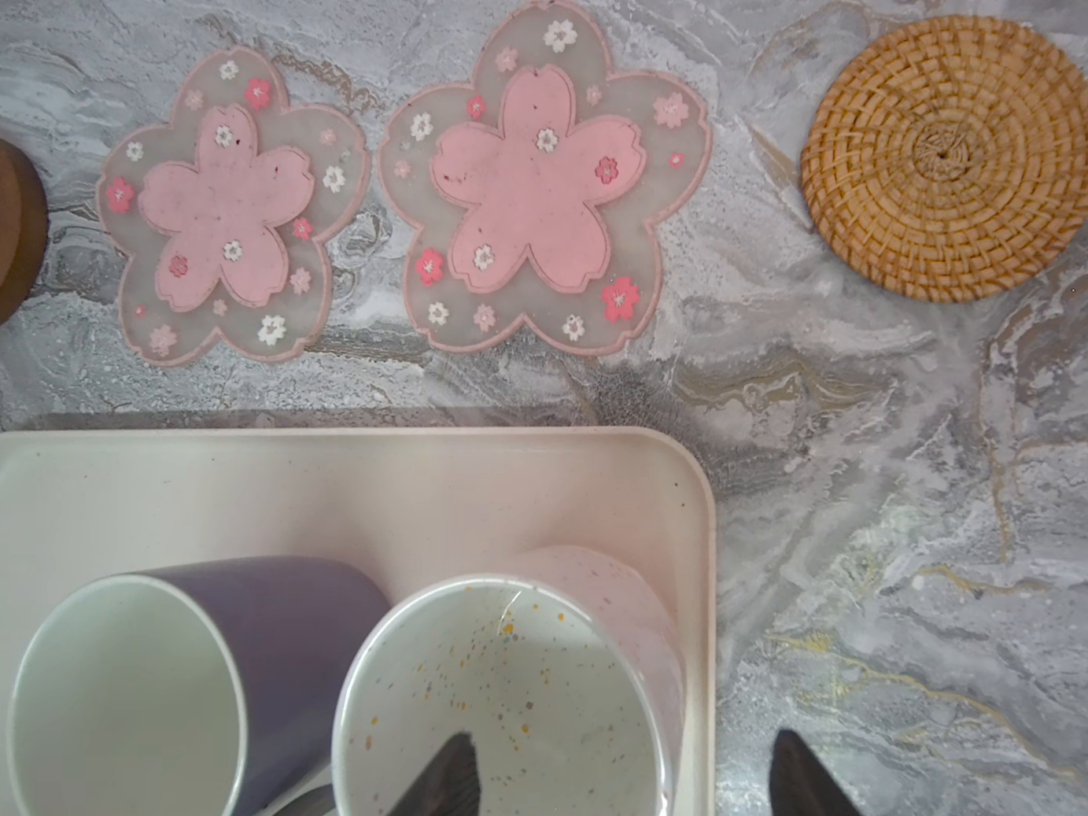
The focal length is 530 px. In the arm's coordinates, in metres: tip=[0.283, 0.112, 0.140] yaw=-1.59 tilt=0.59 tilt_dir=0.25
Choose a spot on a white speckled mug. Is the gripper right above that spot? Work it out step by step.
White speckled mug: pixel (533, 657)
Spot straight below the gripper: (636, 704)
Gap right in the image ≈ -0.057 m
Gap up in the image ≈ -0.014 m (measured in the arm's xy plane; from this camera angle, the point appears above the landing spot)
Image right, in the arm's axes = (cos(yaw), sin(yaw)) = (cos(-1.59), sin(-1.59)) = (-0.019, -1.000)
Image up, in the arm's axes = (-sin(yaw), cos(yaw)) = (1.000, -0.019)
Move = gap right · image right + gap up · image up = -0.057 · (-0.019, -1.000) + (-0.014) · (1.000, -0.019) = (-0.013, 0.057) m
Goal = tip + move = (0.283, 0.112) + (-0.013, 0.057) = (0.270, 0.169) m
Distance to move = √((-0.013)² + 0.057²) = 0.058 m
Lined up (within 0.02 m)? 0.058 ≥ 0.02, so no
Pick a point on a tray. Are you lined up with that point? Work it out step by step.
Tray: pixel (407, 503)
Spot straight below the gripper: (636, 704)
Gap right in the image ≈ -0.117 m
Gap up in the image ≈ 0.047 m
Image right, in the arm's axes = (cos(yaw), sin(yaw)) = (cos(-1.59), sin(-1.59)) = (-0.019, -1.000)
Image up, in the arm's axes = (-sin(yaw), cos(yaw)) = (1.000, -0.019)
Move = gap right · image right + gap up · image up = -0.117 · (-0.019, -1.000) + 0.047 · (1.000, -0.019) = (0.049, 0.116) m
Goal = tip + move = (0.283, 0.112) + (0.049, 0.116) = (0.332, 0.228) m
Distance to move = √(0.049² + 0.116²) = 0.126 m
Lined up (within 0.02 m)? 0.126 ≥ 0.02, so no
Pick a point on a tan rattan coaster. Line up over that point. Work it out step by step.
Tan rattan coaster: pixel (953, 152)
Spot straight below the gripper: (636, 704)
Gap right in the image ≈ 0.115 m
Gap up in the image ≈ 0.173 m
Image right, in the arm's axes = (cos(yaw), sin(yaw)) = (cos(-1.59), sin(-1.59)) = (-0.019, -1.000)
Image up, in the arm's axes = (-sin(yaw), cos(yaw)) = (1.000, -0.019)
Move = gap right · image right + gap up · image up = 0.115 · (-0.019, -1.000) + 0.173 · (1.000, -0.019) = (0.171, -0.118) m
Goal = tip + move = (0.283, 0.112) + (0.171, -0.118) = (0.454, -0.006) m
Distance to move = √(0.171² + (-0.118)²) = 0.208 m
Lined up before the move (within 0.02 m)? 0.208 ≥ 0.02, so no
